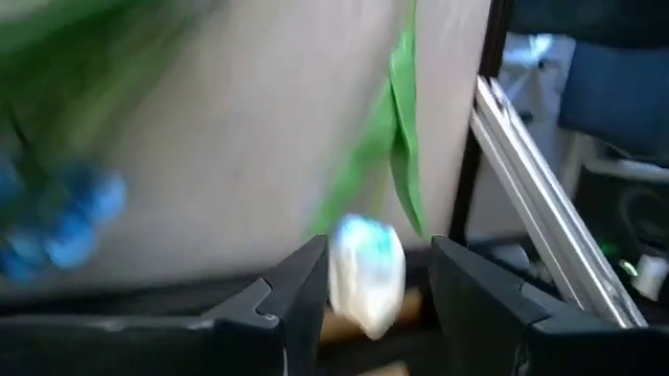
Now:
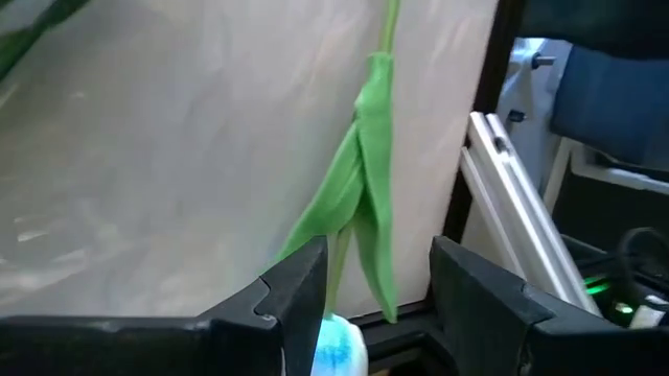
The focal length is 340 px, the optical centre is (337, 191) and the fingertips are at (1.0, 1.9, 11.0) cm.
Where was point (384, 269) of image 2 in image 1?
[415, 194]
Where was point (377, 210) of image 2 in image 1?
[408, 143]
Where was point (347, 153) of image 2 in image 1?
[385, 102]
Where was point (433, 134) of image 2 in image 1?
[446, 97]
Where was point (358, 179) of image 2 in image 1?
[393, 121]
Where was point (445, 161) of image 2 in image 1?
[458, 117]
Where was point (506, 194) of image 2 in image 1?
[512, 149]
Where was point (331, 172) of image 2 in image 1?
[370, 121]
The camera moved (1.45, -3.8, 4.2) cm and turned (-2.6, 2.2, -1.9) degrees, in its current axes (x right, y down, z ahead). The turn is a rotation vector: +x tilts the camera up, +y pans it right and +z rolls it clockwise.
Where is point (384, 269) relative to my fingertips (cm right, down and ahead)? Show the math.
In image 1: (415, 194)
Lens distortion: small
Corrected for the turn = (415, 194) rotated by (2.6, -2.2, 1.9) degrees = (402, 181)
Shift in y = 181 - 269 = -88 px
Pixels from centre = 181 - 191 = -10 px
Depth = (focal length × move down - pixels from centre × move ahead) / shift = (340 × (-3.8) - (-10) × 4.2) / (-88) = (-1292 - (-42)) / (-88) = -1250 / (-88) = 14.2 cm
Right of the camera = (x - centre x) × depth / focal length = (384 - 337) × 14.2 / 340 = 2.0 cm
Down from the camera = (y - centre y) × depth / focal length = (269 - 191) × 14.2 / 340 = 3.3 cm
From the fingertips = (right, down, depth) - fingertips = (2.0, 3.3, 14.2) - (1.0, 1.9, 11.0) = (1.0, 1.4, 3.2) cm
Between the fingers? no
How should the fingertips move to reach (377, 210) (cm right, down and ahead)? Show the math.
In image 1: (408, 143)
Lens distortion: small
Corrected for the turn = (408, 143) rotated by (2.6, -2.2, 1.9) degrees = (397, 130)
Shift in y = 130 - 210 = -80 px
Pixels from centre = 130 - 191 = -61 px
Depth = (focal length × move down - pixels from centre × move ahead) / shift = (340 × (-3.8) - (-61) × 4.2) / (-80) = (-1292 - (-256.2)) / (-80) = -1035.8 / (-80) = 12.9 cm
Right of the camera = (x - centre x) × depth / focal length = (377 - 337) × 12.9 / 340 = 1.5 cm
Down from the camera = (y - centre y) × depth / focal length = (210 - 191) × 12.9 / 340 = 0.7 cm
From the fingertips = (right, down, depth) - fingertips = (1.5, 0.7, 12.9) - (1.0, 1.9, 11.0) = (0.5, -1.2, 1.9) cm
Between the fingers? no
